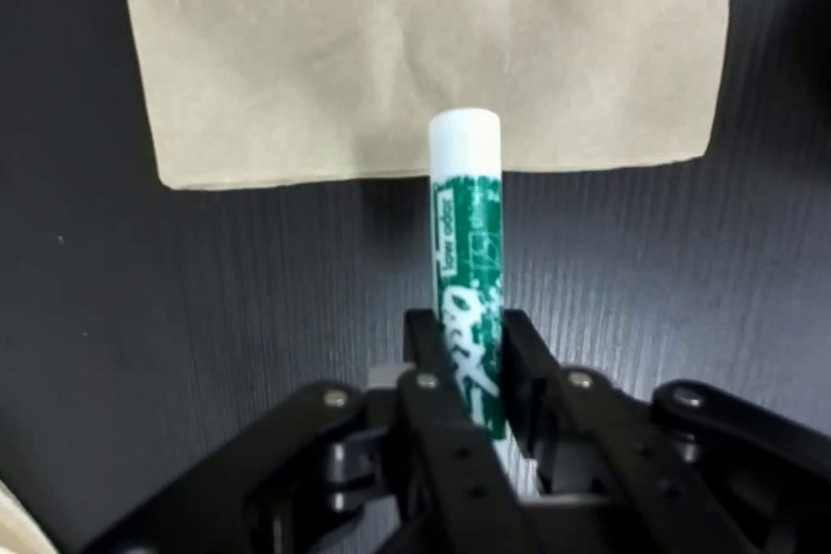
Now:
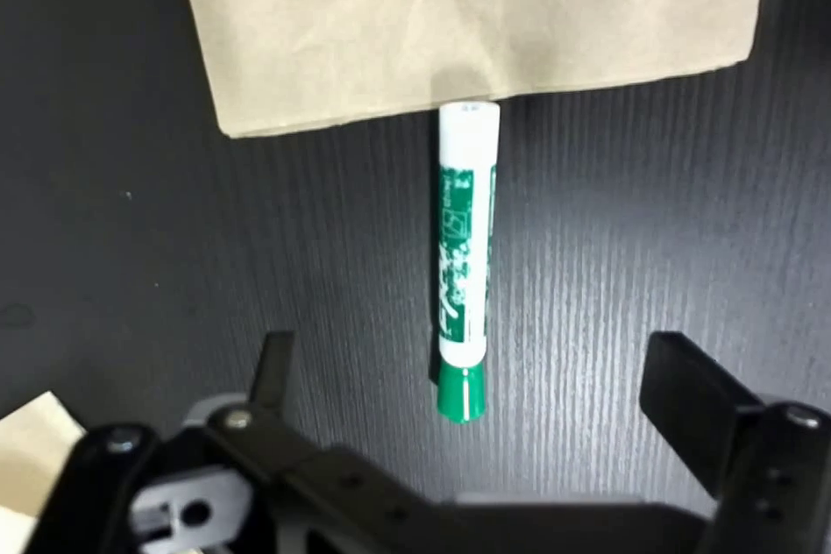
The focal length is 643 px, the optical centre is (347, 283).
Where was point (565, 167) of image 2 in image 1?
[517, 248]
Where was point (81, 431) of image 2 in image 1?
out of view
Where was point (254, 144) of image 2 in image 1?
[196, 199]
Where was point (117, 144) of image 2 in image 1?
[51, 186]
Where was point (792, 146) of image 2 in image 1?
[745, 245]
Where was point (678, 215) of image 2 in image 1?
[629, 304]
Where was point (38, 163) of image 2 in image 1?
out of view
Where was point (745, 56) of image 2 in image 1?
[701, 153]
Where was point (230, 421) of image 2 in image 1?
on the gripper
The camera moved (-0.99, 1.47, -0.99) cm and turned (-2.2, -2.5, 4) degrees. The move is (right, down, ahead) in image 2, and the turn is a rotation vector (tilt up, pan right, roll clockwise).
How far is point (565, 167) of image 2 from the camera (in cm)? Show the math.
Match in image 1: (517, 248)
Lens distortion: small
With the camera's turn undone = (517, 248) rotated by (2.2, 2.5, -4) degrees = (544, 210)
Disparity in y = 210 - 167 = 43 px
Pixels from centre = 210 - 283 = -73 px
Depth = (focal length * move down - pixels from centre * move ahead) / disparity = (643 * 1.47 - (-73) * (-0.99)) / 43 = (945.21 - 72.27) / 43 = 872.94 / 43 = 20.3 cm
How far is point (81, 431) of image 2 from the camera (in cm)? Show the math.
Match in image 1: out of view, so can't triangulate
Depth by eye: about 27.9 cm
